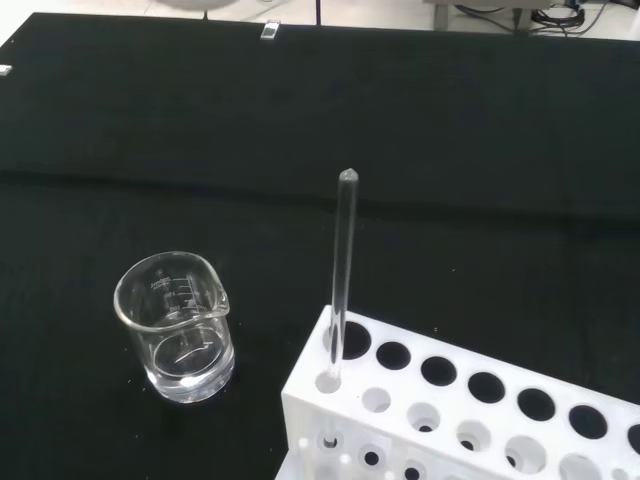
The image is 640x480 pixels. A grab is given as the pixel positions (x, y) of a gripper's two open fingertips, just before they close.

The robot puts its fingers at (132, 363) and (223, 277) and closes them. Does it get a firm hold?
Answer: Yes

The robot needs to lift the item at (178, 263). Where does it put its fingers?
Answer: [[109, 338], [237, 292]]

